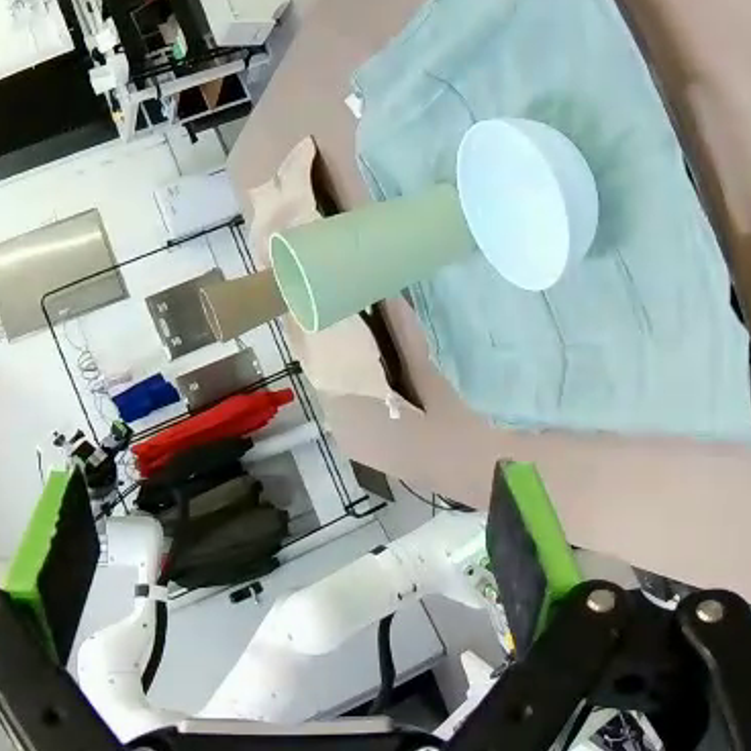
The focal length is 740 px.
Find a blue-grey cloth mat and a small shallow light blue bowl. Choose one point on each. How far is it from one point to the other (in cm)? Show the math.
Blue-grey cloth mat: at (598, 347), depth ≈ 49.3 cm
Small shallow light blue bowl: at (529, 201), depth ≈ 42.5 cm
Offset in the image plane ≈ 12.3 cm
Depth offset = 49.3 − 42.5 = 6.8 cm
Straight-line distance = √(offset in the image plane² + depth offset²) = √(12.3² + 6.8²) = 14.1 cm
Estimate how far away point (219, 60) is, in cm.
327.4
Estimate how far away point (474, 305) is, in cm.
65.5
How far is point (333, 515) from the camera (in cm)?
453.2
